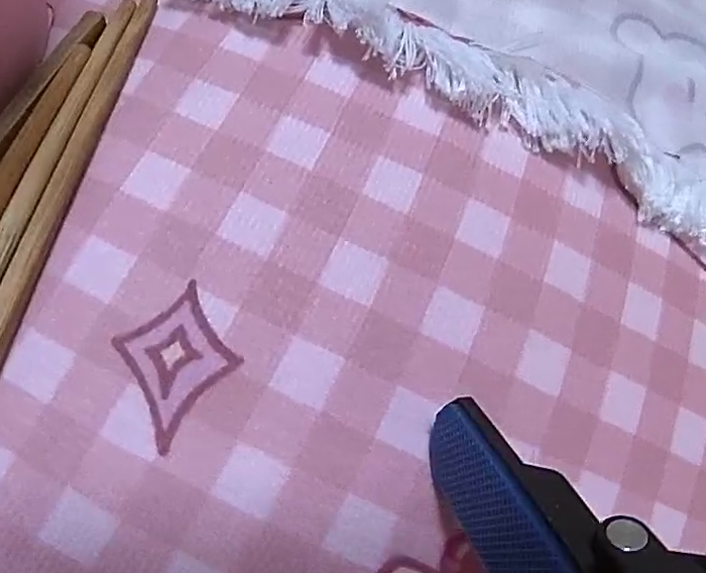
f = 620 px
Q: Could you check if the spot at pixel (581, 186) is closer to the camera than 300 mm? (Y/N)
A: Y
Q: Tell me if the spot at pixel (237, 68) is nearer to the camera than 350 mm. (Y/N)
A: Y
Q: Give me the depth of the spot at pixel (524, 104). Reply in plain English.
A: The spot at pixel (524, 104) appears at a camera distance of 155 mm.
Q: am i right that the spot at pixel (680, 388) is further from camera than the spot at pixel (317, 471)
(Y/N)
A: Y
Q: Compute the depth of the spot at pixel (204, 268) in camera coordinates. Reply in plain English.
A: From the viewpoint of this photo, the spot at pixel (204, 268) is 126 mm away.
